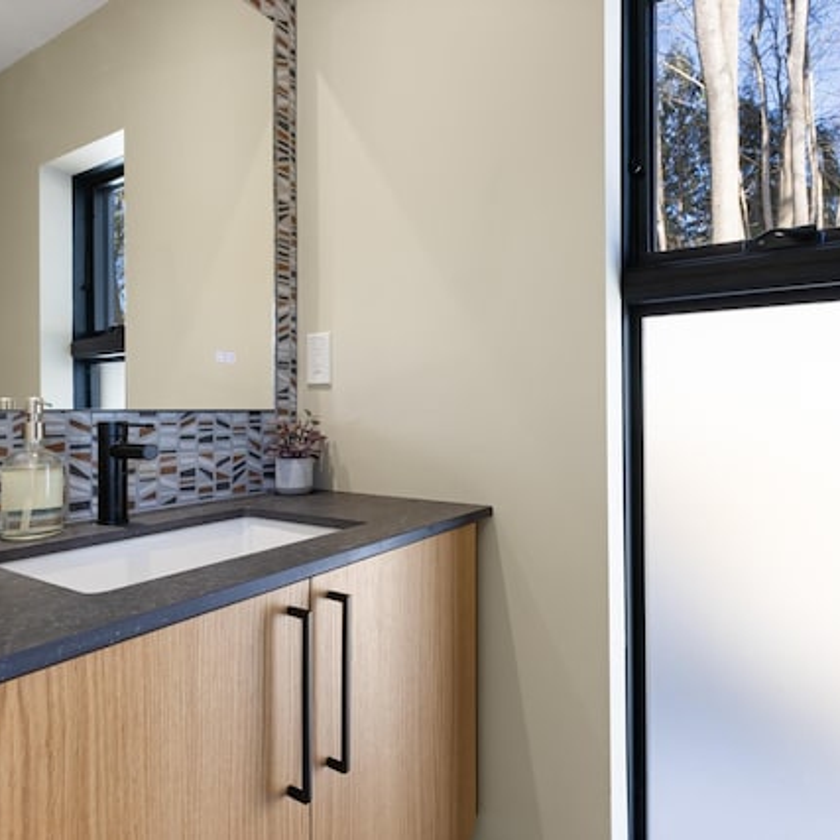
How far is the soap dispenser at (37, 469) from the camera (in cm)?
98.2
